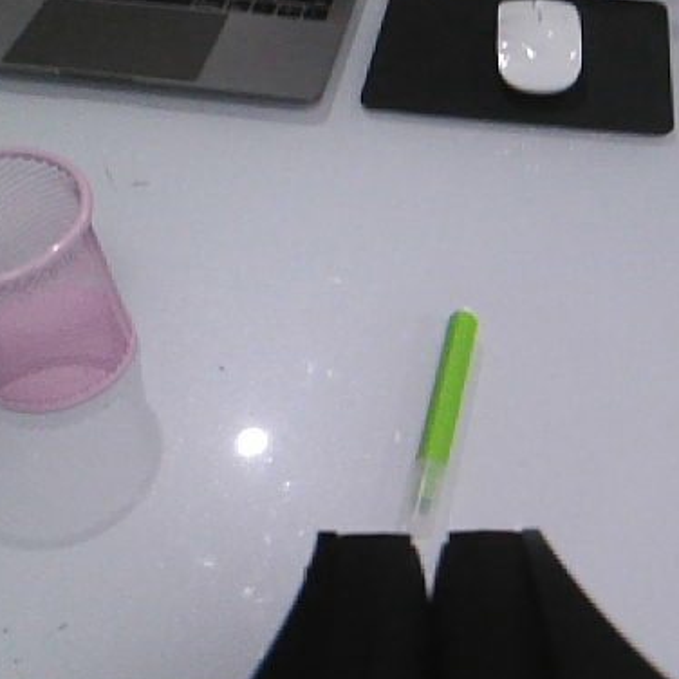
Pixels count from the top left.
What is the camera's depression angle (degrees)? 51
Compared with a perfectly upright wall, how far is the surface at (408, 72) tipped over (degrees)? 89
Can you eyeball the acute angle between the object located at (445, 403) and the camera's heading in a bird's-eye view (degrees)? 19
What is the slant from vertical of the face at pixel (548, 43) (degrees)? 85
